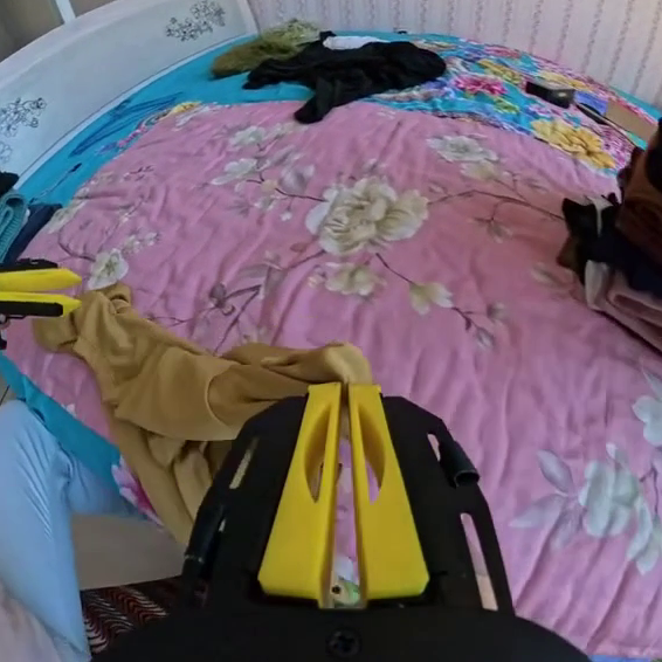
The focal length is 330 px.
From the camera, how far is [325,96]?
0.64m

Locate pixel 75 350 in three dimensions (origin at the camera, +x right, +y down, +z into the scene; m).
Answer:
(-0.341, 0.012, 0.363)

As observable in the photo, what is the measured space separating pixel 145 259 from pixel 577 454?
60.3 centimetres

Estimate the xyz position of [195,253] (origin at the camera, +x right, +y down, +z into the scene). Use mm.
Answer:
(-191, -114, 444)

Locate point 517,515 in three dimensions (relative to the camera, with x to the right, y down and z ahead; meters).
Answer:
(0.165, 0.157, 0.227)

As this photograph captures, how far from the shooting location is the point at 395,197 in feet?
1.51

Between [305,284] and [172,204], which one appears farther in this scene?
[172,204]

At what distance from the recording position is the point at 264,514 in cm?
6.6

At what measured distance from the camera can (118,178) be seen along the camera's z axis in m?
0.63

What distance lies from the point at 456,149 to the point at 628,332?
411 mm

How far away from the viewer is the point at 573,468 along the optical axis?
9.49 inches

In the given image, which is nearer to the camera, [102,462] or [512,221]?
[102,462]

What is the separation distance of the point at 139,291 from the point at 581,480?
1.884 ft

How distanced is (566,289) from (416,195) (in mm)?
246

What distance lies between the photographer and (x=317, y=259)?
41.0cm

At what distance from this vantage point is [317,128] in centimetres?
59.8

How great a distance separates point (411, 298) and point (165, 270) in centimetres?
33.4

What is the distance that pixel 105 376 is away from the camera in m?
0.34

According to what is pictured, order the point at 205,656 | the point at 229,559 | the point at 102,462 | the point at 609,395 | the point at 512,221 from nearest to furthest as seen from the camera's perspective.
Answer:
the point at 205,656 < the point at 229,559 < the point at 609,395 < the point at 102,462 < the point at 512,221

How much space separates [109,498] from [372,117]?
2.954 ft

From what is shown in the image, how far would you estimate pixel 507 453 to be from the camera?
0.844 ft

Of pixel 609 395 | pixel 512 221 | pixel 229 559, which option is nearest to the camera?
pixel 229 559

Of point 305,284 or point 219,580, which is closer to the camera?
point 219,580
